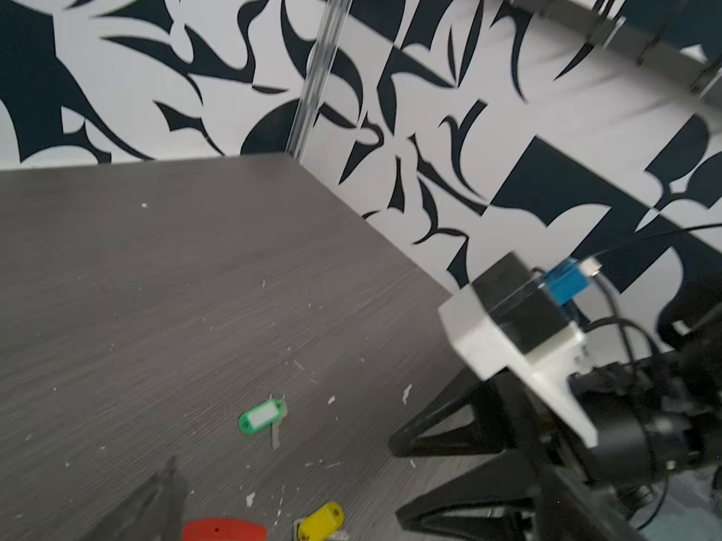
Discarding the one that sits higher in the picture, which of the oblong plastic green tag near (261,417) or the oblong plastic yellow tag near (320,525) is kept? The oblong plastic yellow tag.
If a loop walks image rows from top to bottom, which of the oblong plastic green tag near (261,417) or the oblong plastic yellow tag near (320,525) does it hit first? The oblong plastic green tag.
